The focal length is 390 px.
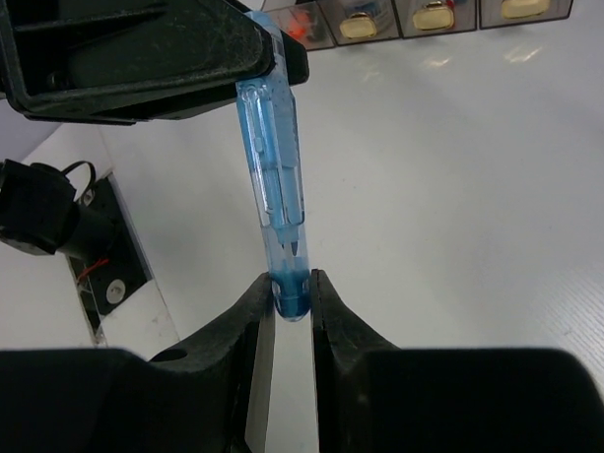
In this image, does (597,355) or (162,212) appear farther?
(162,212)

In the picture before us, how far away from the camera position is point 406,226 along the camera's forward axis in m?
0.351

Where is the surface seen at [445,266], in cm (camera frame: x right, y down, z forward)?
(12.1, 3.4, 32.4)

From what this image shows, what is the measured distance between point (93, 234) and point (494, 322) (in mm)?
431

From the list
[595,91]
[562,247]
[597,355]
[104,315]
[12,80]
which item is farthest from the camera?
[104,315]

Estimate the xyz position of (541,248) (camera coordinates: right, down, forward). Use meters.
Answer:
(0.187, 0.017, 0.299)

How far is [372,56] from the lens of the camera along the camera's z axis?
0.436 m

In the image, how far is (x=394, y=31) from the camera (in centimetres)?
41.8

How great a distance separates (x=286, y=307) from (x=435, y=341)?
0.214 meters

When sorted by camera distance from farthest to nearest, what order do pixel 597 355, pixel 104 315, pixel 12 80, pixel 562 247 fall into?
pixel 104 315 > pixel 562 247 > pixel 597 355 > pixel 12 80

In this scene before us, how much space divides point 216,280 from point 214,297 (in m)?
0.019

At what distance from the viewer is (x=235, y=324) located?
9.2cm

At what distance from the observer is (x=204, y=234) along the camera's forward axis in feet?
1.465

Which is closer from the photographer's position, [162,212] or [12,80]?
[12,80]

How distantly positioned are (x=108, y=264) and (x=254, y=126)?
17.16 inches

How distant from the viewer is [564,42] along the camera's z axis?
34.9 cm

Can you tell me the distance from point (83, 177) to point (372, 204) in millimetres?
444

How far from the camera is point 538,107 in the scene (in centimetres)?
33.8

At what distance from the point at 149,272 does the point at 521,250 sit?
390 millimetres

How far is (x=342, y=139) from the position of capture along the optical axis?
16.25 inches

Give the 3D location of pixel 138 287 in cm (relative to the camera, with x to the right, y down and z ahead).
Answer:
(-19.1, 7.1, 45.6)

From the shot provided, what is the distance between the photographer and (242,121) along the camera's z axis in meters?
0.123
